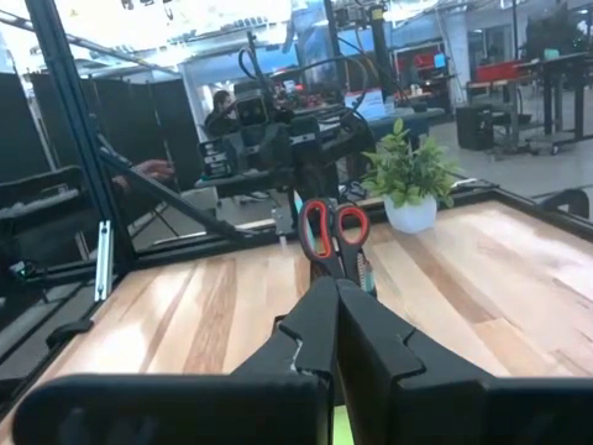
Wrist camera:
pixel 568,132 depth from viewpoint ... 454 centimeters
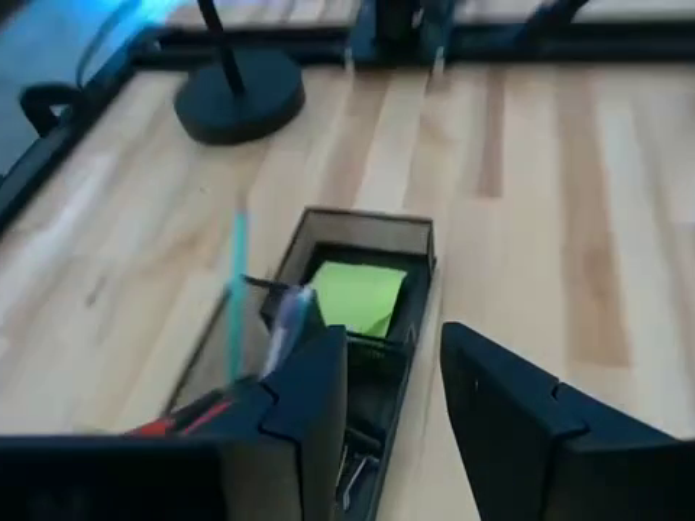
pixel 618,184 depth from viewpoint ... 41 centimeters
